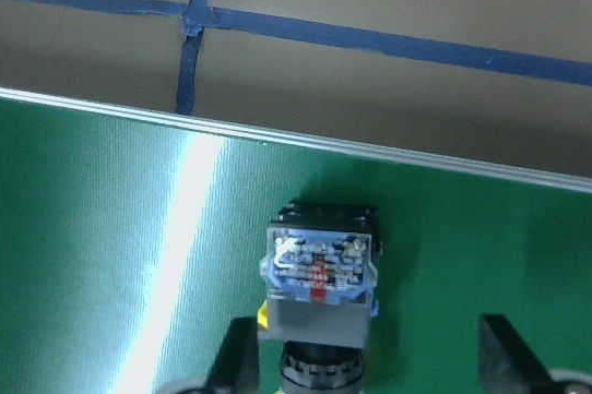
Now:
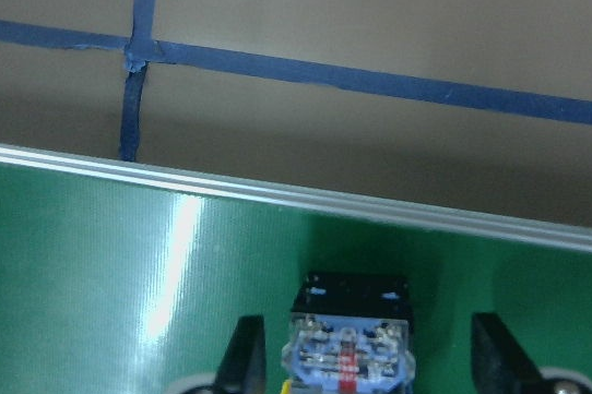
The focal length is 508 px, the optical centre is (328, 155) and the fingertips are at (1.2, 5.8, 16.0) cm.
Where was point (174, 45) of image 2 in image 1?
[228, 11]
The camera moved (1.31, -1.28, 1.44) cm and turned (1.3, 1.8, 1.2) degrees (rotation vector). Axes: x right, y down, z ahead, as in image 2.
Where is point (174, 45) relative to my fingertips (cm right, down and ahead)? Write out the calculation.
In image 1: (228, 11)
Lens distortion: small
With the camera's turn undone = (228, 11) rotated by (-1.3, -1.8, -1.2) degrees = (209, 25)
Parallax in x = 209 - 174 = 35 px
Pixels from centre = 209 - 328 = -119 px
Depth = (focal length × move right - pixels from centre × move ahead) / parallax = (508 × 1.31 - (-119) × 1.44) / 35 = (665.48 - (-171.36)) / 35 = 836.84 / 35 = 23.9 cm
Right of the camera = (x - centre x) × depth / focal length = (174 - 328) × 23.9 / 508 = -7.2 cm
Down from the camera = (y - centre y) × depth / focal length = (45 - 155) × 23.9 / 508 = -5.2 cm
From the fingertips = (right, down, depth) - fingertips = (-7.2, -5.2, 23.9) - (1.2, 5.8, 16.0) = (-8.4, -11.0, 7.9) cm
Would closing now pinch that exact spot? no
